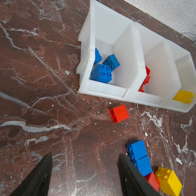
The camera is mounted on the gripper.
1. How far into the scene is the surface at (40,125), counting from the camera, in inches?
7
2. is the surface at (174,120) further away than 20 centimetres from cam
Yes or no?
yes
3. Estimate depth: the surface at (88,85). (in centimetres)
21
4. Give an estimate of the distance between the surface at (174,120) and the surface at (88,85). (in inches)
13
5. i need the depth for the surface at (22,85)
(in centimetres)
19
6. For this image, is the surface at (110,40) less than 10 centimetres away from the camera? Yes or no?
no
